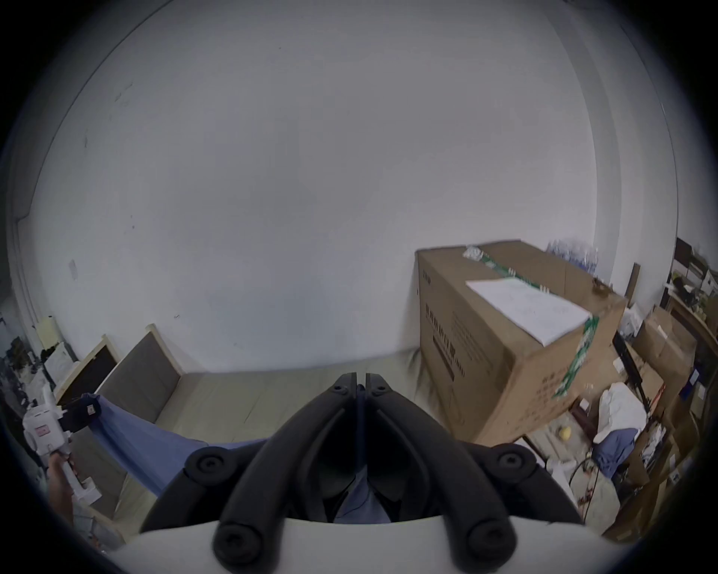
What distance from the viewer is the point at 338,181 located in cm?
70.2

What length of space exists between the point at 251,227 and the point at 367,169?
49.3 centimetres

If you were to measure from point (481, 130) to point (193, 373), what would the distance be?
6.570 feet

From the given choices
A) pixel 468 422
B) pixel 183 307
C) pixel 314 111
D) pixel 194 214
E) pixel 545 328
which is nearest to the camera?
pixel 545 328

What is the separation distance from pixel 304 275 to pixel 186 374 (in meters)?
1.097

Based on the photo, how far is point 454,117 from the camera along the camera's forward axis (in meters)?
0.599

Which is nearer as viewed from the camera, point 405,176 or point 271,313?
point 405,176

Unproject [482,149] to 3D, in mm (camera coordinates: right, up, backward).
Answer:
(506, 563, -654)

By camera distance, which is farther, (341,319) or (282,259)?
(341,319)

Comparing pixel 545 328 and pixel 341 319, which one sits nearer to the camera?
pixel 545 328

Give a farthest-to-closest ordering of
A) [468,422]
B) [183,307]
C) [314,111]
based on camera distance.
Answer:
[183,307]
[314,111]
[468,422]

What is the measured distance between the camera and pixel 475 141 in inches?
25.22

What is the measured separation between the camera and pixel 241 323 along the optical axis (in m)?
0.918

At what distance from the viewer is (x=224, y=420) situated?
2.355ft

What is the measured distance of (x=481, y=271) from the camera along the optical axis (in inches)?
23.14

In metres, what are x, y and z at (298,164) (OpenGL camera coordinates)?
(-0.216, 0.441, -0.663)

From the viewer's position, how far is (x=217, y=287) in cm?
83.3

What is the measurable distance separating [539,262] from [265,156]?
1061 mm

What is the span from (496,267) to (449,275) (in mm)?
177

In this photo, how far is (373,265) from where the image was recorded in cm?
84.7

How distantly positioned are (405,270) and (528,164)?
2.639 feet

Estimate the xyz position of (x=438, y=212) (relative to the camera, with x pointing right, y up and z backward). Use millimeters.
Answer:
(316, 295, -770)

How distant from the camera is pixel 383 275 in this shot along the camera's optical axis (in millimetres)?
868
